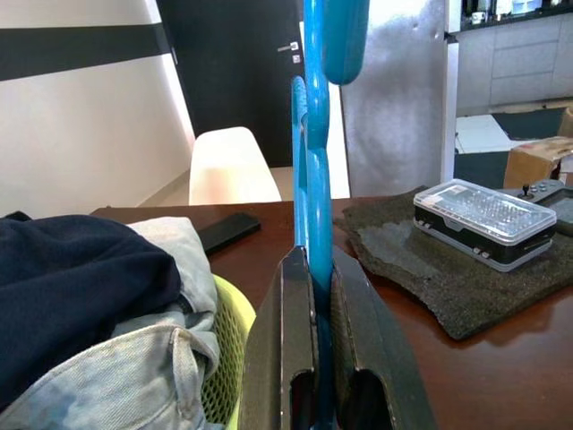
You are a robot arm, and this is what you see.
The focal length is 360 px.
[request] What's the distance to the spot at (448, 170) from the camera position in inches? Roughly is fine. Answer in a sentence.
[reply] The camera sees the spot at (448, 170) at a depth of 60 in.
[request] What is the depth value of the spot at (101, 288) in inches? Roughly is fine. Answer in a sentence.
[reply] From the viewpoint of this photo, the spot at (101, 288) is 9 in away.
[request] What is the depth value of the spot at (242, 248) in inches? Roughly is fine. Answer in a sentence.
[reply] The spot at (242, 248) appears at a camera distance of 22 in.
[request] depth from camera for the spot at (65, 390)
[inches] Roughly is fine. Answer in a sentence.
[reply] The z-distance from the camera to the spot at (65, 390) is 7 in.
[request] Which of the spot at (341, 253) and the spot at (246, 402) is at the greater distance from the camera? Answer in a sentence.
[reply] Checking the spot at (341, 253) against the spot at (246, 402), the farther from the camera turns out to be the spot at (341, 253).
